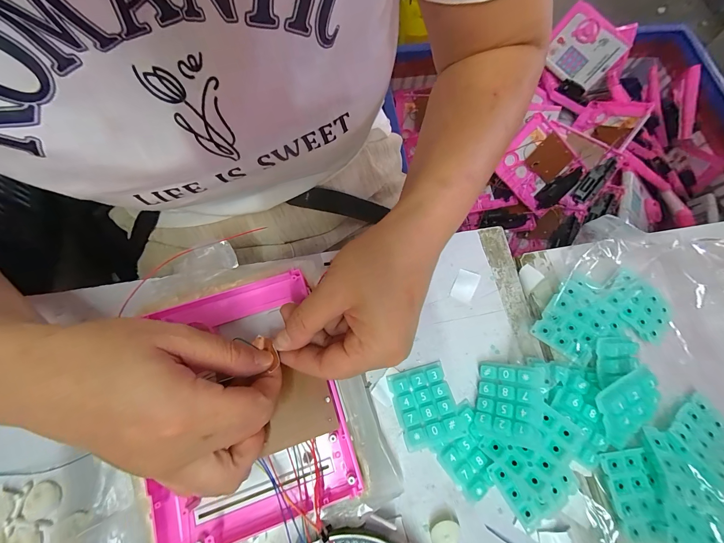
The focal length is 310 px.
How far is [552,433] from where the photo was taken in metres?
0.232

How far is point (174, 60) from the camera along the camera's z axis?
15.7 cm

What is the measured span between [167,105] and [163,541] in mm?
261

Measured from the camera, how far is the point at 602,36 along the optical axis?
0.710m

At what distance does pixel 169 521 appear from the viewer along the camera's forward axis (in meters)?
0.202

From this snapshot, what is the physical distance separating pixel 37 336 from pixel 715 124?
1235 mm

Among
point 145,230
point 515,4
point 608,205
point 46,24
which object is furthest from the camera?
point 608,205

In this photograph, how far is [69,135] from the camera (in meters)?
0.161

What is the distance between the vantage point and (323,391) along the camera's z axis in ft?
0.750

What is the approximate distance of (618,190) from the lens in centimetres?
63.7

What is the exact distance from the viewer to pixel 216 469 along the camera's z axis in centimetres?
17.5

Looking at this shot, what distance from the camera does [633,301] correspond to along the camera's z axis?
0.274m

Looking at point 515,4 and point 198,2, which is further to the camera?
point 515,4

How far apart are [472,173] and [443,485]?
24.0 cm

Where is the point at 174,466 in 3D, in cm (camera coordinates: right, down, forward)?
(-9.7, 10.2, 16.2)

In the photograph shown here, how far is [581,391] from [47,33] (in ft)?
1.266

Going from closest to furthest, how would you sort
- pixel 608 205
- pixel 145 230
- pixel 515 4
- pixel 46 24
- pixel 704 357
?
pixel 46 24
pixel 515 4
pixel 704 357
pixel 145 230
pixel 608 205

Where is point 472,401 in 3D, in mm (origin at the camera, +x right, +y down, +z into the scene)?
(95, 111, 267)

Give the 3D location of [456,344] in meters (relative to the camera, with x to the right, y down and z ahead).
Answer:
(0.085, 0.065, 0.281)

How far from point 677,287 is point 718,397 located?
0.315 ft

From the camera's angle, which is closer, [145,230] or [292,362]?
[292,362]

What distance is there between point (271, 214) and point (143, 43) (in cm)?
18.5

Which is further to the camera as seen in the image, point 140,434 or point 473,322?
point 473,322
